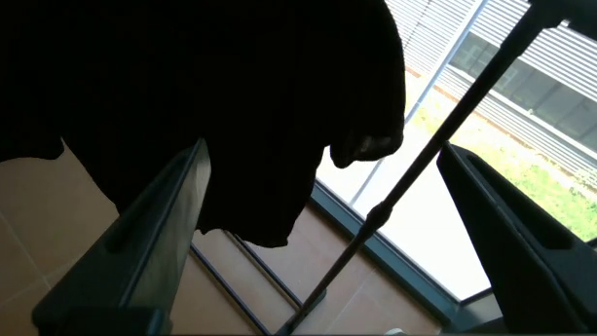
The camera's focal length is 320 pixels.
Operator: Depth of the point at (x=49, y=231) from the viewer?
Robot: 1.170 meters
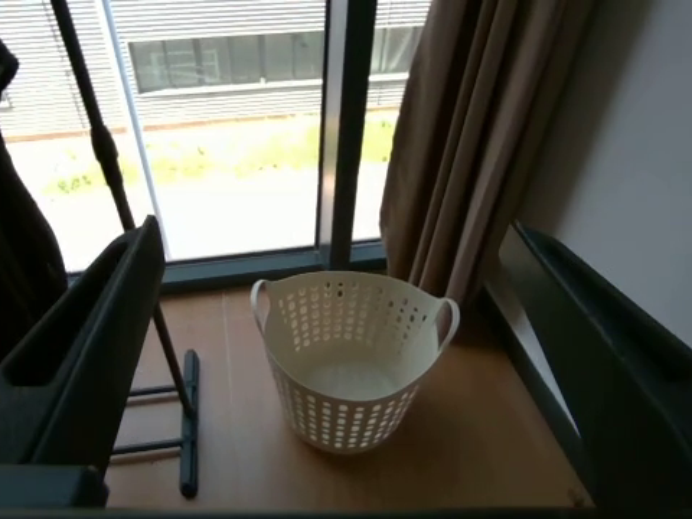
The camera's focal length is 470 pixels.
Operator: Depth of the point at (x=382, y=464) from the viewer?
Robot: 1.179 meters
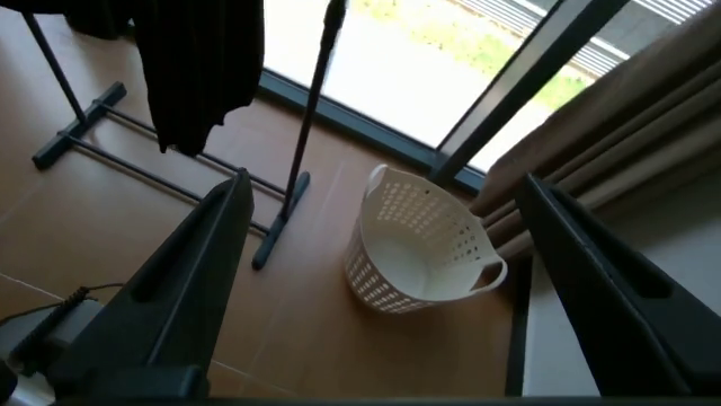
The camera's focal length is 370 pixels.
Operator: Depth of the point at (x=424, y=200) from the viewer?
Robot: 1.238 meters
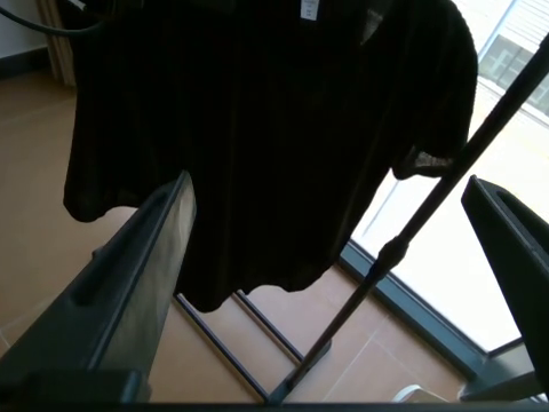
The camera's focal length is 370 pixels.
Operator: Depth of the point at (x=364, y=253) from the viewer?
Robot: 1.513 meters
